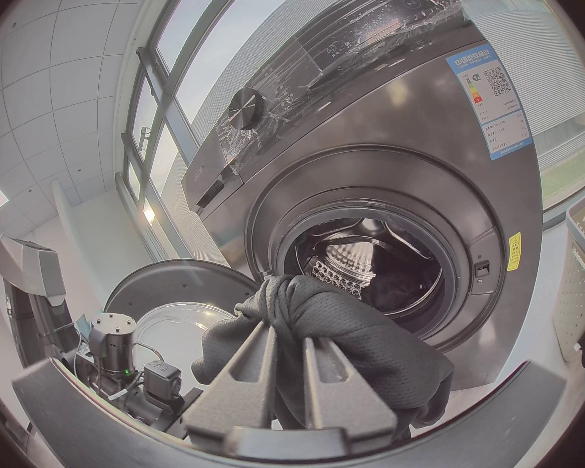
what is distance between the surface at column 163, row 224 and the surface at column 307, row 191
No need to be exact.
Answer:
approx. 2786 mm
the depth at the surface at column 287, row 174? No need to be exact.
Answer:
approx. 234 mm
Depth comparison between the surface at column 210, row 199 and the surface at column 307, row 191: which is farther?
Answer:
the surface at column 210, row 199
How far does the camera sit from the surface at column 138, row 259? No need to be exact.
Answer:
approx. 2734 mm
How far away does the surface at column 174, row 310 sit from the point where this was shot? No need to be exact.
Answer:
approx. 292 mm
